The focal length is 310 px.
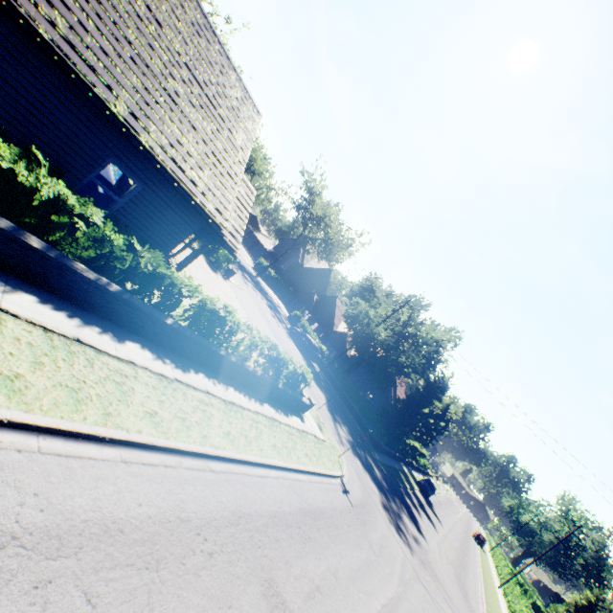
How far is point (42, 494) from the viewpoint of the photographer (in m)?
4.04

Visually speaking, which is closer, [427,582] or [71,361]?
[71,361]

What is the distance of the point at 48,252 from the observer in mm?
6234

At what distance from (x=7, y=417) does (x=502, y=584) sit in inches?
2005

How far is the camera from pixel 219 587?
5.29 metres

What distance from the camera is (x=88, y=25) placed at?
714 cm

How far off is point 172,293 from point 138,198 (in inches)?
121

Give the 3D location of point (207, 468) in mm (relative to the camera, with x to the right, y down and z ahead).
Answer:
(-2308, 3780, 7137)

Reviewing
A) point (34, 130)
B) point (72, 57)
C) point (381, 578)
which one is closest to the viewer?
point (72, 57)

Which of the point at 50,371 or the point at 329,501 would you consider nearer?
the point at 50,371

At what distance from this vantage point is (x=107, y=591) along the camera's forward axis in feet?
12.8

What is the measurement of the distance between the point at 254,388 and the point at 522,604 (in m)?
38.6

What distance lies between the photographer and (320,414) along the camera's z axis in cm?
2023

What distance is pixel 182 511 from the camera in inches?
225

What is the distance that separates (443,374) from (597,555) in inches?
3009

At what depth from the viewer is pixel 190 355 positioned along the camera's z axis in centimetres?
991

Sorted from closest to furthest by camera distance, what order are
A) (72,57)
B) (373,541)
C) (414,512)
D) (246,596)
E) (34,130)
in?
(246,596) < (72,57) < (34,130) < (373,541) < (414,512)

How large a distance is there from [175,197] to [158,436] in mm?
7010

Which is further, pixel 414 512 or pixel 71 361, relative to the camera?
pixel 414 512

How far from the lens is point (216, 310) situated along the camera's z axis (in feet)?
32.9

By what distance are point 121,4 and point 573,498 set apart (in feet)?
366

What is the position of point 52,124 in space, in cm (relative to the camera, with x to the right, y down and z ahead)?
(-606, -435, 730)

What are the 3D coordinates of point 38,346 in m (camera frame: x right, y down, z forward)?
(-4.71, 0.70, 5.39)
